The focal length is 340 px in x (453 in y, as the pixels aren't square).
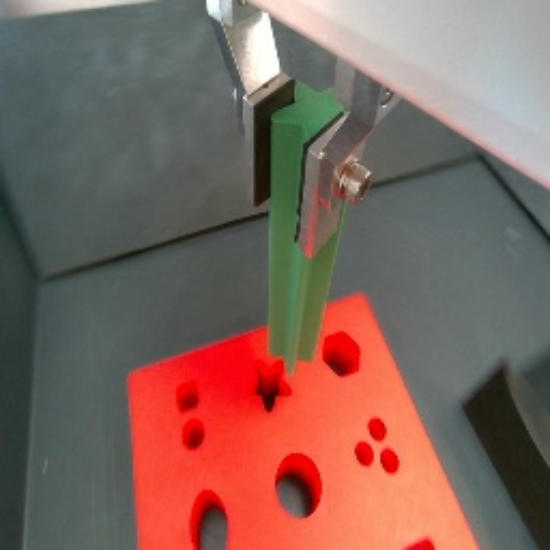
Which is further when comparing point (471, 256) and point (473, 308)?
point (471, 256)

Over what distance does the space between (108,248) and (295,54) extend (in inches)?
11.64

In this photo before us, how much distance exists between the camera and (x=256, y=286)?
39.9cm

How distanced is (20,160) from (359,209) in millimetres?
413

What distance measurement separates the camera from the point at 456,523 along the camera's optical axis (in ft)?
0.805

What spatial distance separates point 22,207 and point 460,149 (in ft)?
1.969

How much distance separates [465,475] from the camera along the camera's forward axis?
0.309 meters

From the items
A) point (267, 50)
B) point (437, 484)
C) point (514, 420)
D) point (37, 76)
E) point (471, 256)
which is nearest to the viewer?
point (267, 50)

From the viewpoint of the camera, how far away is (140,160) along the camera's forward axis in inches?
15.65

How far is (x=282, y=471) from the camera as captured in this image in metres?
0.278

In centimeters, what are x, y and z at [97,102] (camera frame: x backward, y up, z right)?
(-37.7, 14.9, -19.3)

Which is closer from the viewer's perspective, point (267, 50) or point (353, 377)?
point (267, 50)

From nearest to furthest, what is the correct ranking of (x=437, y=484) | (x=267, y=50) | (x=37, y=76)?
(x=267, y=50) < (x=437, y=484) < (x=37, y=76)

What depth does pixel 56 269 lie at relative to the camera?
39.0 centimetres

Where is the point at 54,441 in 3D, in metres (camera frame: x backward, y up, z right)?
(-0.308, -0.114, -0.198)

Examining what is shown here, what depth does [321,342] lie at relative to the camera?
1.017ft

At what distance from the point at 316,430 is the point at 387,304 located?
173 mm

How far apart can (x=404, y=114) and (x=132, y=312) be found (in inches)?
16.51

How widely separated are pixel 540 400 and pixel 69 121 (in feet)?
1.799

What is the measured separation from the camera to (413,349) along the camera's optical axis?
1.208 feet

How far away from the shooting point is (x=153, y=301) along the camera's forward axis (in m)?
0.384

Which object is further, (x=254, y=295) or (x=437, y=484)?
(x=254, y=295)

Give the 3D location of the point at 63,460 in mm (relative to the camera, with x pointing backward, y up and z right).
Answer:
(-301, -124, -185)
